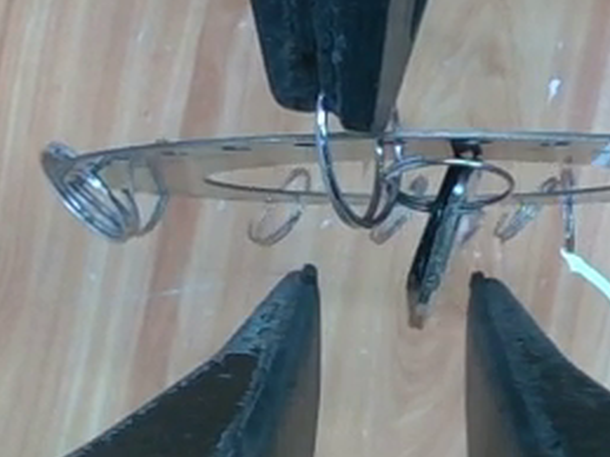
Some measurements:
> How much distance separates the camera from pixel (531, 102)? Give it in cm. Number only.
36.3
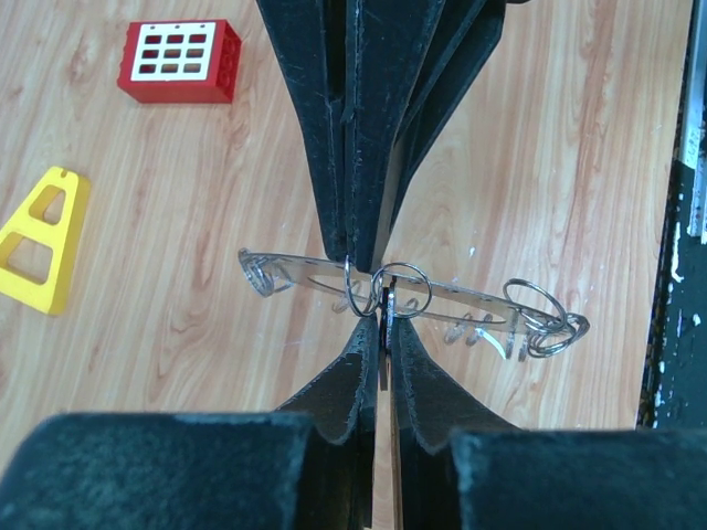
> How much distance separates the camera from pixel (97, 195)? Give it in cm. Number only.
46.5
